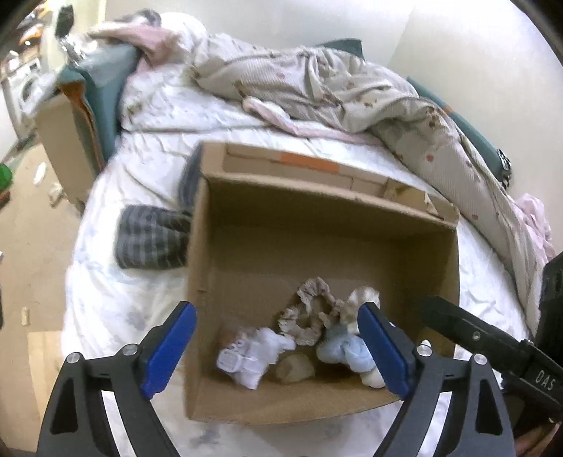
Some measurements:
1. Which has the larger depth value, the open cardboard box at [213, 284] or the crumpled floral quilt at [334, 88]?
the crumpled floral quilt
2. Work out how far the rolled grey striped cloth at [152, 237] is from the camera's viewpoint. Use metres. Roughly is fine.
around 0.25 metres
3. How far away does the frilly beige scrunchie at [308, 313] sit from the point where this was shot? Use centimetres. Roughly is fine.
around 25 centimetres
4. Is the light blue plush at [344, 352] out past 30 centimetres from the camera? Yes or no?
no
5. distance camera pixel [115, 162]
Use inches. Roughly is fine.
around 14 inches
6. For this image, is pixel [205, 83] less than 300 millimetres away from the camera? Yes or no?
no
